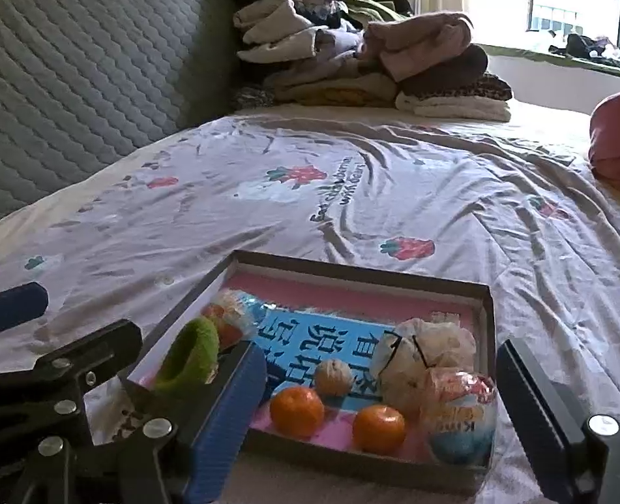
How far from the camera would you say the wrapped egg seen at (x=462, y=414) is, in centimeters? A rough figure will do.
23 cm

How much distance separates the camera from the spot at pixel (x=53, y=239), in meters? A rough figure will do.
0.56 m

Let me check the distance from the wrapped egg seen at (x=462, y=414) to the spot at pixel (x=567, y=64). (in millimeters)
2939 mm

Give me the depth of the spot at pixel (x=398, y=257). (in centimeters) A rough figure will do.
51 cm

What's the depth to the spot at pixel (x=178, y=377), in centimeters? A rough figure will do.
30 cm

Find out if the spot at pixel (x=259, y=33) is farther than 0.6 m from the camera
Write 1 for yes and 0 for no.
1

